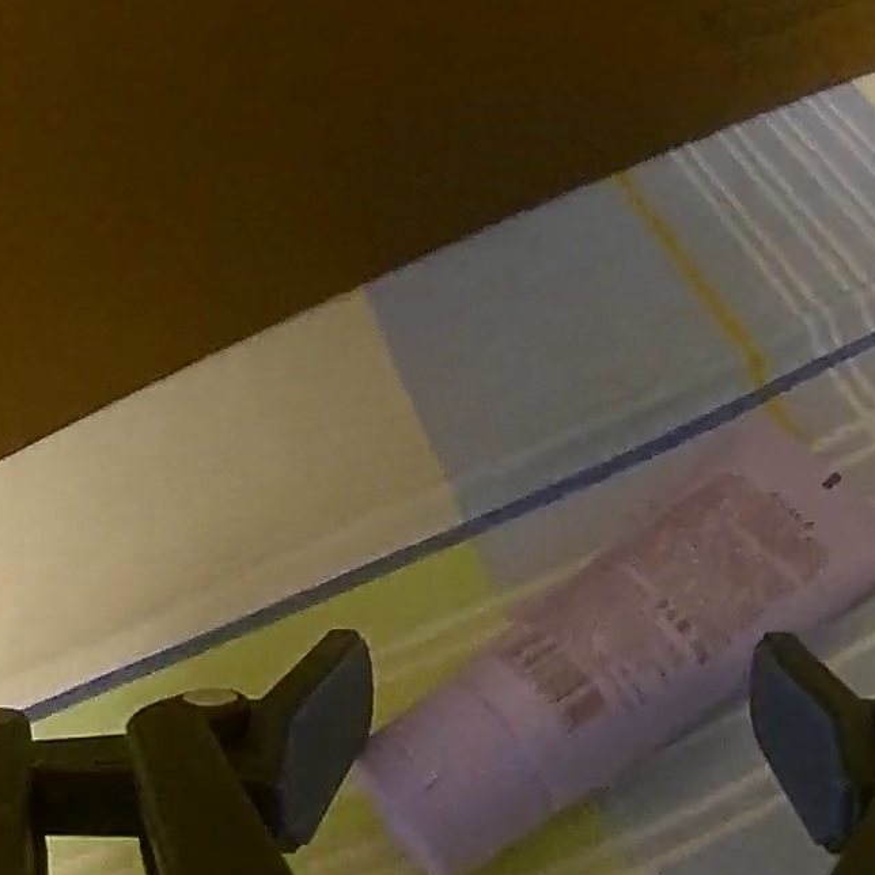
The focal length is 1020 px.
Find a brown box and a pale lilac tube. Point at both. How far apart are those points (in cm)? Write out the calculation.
Brown box: pixel (34, 90), depth ≈ 15.5 cm
Pale lilac tube: pixel (616, 661), depth ≈ 16.3 cm
Difference in the image plane ≈ 14.1 cm
Depth difference = 16.3 - 15.5 = 0.8 cm
Distance = √(difference in the image plane² + depth difference²) = √(14.1² + 0.8²) = 14.1 cm
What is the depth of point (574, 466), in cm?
20.9
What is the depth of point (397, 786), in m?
0.15
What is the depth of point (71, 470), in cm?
21.6
